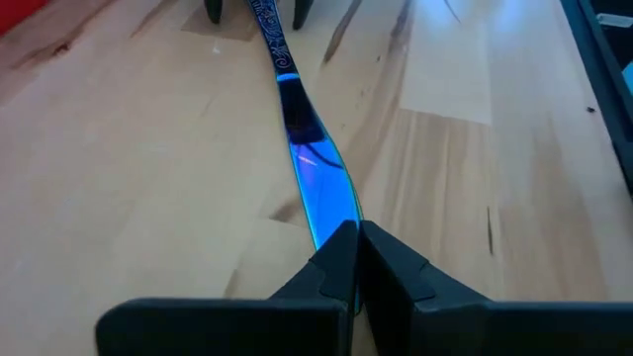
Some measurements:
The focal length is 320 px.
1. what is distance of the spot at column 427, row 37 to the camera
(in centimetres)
19.4 centimetres
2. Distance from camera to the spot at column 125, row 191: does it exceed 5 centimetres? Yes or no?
yes
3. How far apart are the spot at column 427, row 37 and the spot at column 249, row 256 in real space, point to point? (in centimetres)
16.7 centimetres
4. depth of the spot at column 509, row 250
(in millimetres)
123 millimetres
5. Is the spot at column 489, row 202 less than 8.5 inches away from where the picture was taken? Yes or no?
yes
